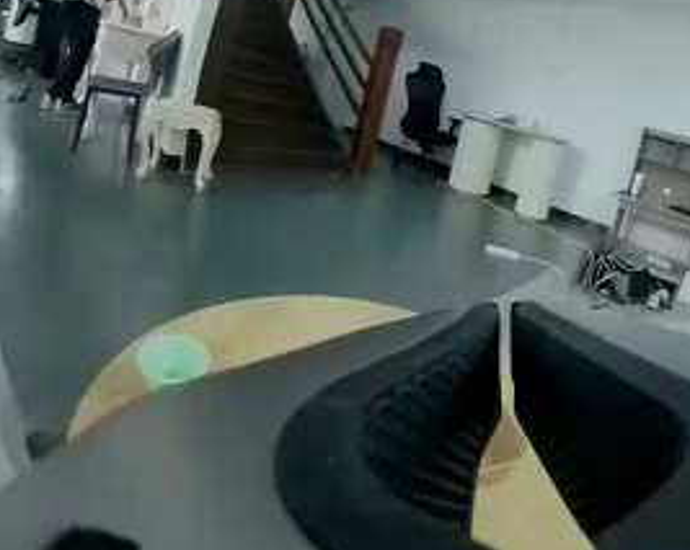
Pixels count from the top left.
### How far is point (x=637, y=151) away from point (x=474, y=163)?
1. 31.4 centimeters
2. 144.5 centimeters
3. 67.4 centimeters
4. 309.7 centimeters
2

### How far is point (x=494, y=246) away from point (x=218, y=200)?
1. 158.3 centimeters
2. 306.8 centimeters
1

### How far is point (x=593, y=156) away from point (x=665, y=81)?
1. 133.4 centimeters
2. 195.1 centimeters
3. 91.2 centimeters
3

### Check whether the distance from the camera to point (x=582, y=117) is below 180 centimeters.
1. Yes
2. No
2

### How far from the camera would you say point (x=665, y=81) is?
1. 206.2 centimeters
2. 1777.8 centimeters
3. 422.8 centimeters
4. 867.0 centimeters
1

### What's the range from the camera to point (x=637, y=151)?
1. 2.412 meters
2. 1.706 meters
1

